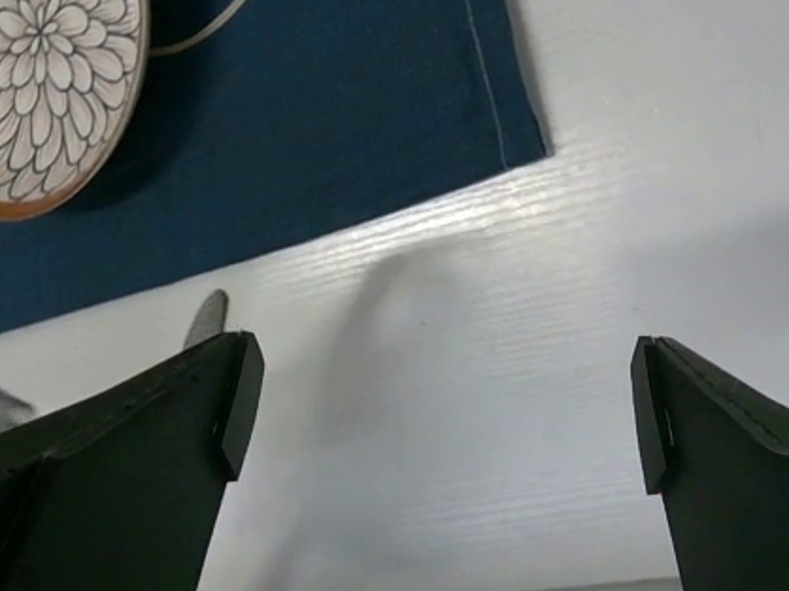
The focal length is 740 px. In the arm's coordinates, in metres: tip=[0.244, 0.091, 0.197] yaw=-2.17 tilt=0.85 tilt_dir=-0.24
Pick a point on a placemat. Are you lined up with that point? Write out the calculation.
Placemat: pixel (335, 84)
Where the gripper would land if lowered straight down: (621, 266)
Offset right in the picture: about -0.135 m
Offset up in the picture: about 0.082 m
Picture right, in the arm's axes = (cos(yaw), sin(yaw)) = (cos(-2.17), sin(-2.17)) = (-0.564, -0.826)
Picture up, in the arm's axes = (-sin(yaw), cos(yaw)) = (0.826, -0.564)
Move = offset right * picture right + offset up * picture up = -0.135 * (-0.564, -0.826) + 0.082 * (0.826, -0.564) = (0.144, 0.065) m
Target = tip + move = (0.244, 0.091) + (0.144, 0.065) = (0.388, 0.156) m
Length of the move = sqrt(0.144^2 + 0.065^2) = 0.158 m
Lined up (within 0.02 m)? 0.158 >= 0.02, so no
